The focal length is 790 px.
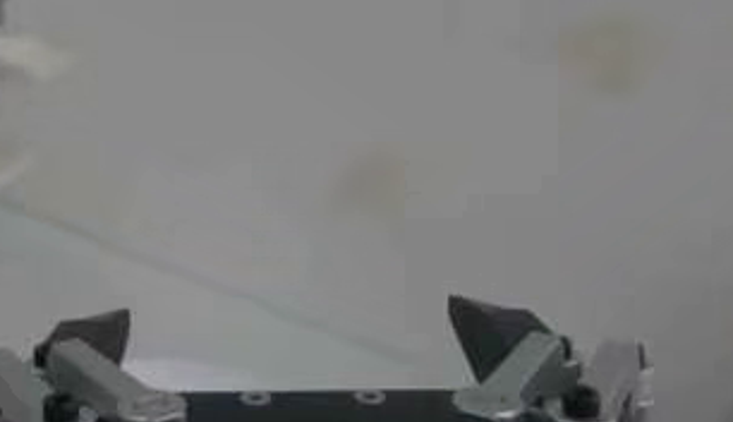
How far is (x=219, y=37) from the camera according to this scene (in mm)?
686

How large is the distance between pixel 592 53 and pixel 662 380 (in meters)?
0.300

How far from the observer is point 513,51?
694 millimetres

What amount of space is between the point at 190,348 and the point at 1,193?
0.269 m

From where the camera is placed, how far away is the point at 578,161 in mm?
717

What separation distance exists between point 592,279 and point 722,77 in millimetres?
203

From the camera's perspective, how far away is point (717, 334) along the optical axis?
75.5cm

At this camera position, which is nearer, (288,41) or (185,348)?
(185,348)

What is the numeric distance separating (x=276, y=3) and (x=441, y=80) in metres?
0.160

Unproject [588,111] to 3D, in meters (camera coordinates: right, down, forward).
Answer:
(0.188, -0.087, 0.707)

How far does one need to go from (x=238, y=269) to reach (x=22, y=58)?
1.288ft

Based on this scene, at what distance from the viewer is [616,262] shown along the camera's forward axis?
738 mm

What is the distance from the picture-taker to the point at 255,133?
27.68 inches

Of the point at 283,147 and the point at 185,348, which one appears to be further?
the point at 283,147

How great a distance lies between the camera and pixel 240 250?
2.382 ft

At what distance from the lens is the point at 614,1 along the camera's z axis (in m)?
0.687

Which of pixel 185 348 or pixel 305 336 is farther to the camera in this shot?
pixel 305 336

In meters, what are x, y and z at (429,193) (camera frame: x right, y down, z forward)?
(0.054, -0.017, 0.719)

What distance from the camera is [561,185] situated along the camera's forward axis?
0.721 meters

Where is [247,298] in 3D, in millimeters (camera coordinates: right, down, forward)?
(-111, 80, 733)

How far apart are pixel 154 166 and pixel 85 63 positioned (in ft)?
0.373
